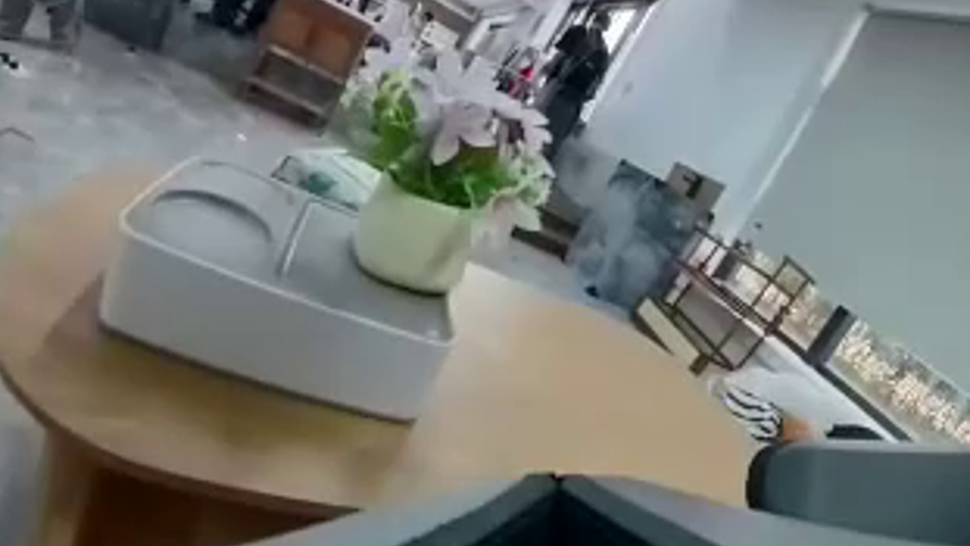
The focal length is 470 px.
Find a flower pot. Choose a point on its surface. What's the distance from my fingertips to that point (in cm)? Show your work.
Where the fingertips would meet: at (588, 461), depth ≈ 11.0 cm
Flower pot: at (410, 241), depth ≈ 37.7 cm
Ahead = object depth - fingertip depth = 37.7 - 11.0 = 26.7 cm
Right of the fingertips ≈ -12.8 cm
Down from the fingertips ≈ -5.7 cm
Total distance = √(ahead² + right² + down²) = √(26.7² + (-12.8)² + (-5.7)²) = 30.2 cm
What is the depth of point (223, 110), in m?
2.121
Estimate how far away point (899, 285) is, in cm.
203.2
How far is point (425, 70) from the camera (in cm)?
36.5
